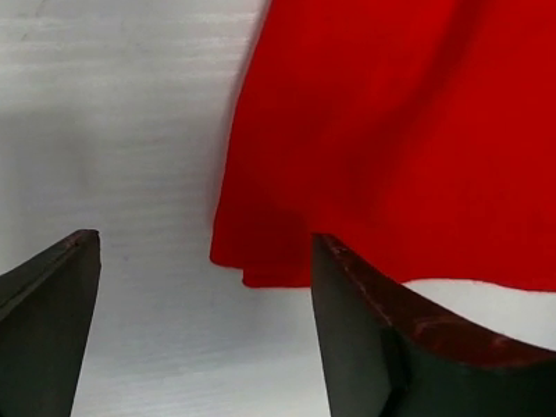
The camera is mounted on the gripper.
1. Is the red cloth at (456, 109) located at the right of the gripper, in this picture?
yep
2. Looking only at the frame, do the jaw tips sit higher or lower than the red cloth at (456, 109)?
lower
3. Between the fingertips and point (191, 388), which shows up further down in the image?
point (191, 388)
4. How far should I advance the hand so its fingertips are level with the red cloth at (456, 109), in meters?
0.032
